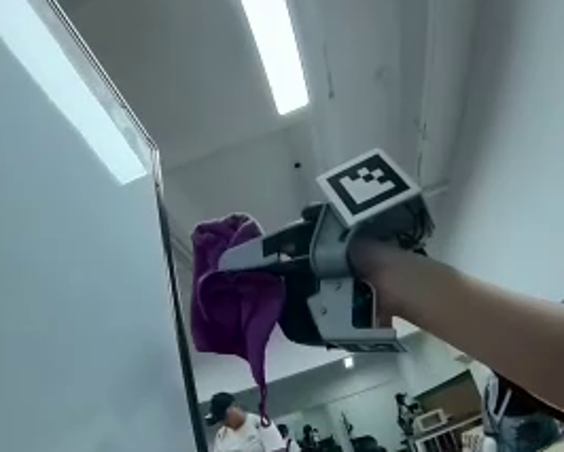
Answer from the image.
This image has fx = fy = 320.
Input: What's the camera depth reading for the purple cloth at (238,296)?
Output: 0.288m
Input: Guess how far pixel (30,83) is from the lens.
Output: 0.219m
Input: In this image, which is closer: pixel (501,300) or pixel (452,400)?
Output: Pixel (501,300)
